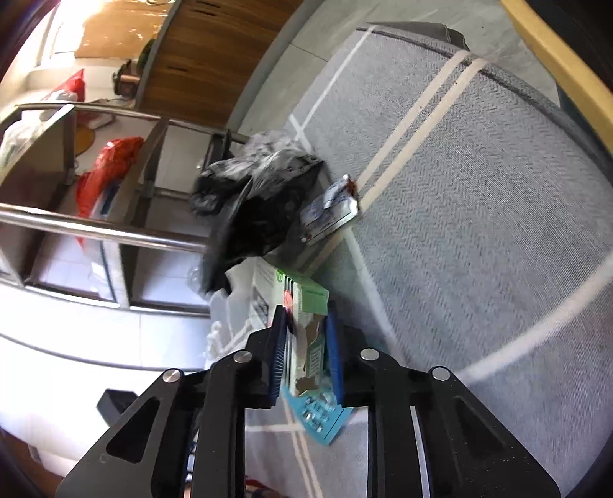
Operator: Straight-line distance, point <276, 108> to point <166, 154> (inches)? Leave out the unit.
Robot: 24.7
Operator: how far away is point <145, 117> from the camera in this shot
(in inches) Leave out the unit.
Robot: 23.0
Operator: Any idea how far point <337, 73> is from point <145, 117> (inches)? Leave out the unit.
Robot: 31.2
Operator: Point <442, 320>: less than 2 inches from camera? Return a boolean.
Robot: False
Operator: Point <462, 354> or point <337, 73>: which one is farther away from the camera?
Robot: point <337, 73>
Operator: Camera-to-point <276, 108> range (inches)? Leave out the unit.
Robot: 37.2
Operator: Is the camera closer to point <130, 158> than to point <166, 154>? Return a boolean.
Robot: True
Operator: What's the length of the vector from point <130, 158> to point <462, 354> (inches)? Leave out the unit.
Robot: 26.2
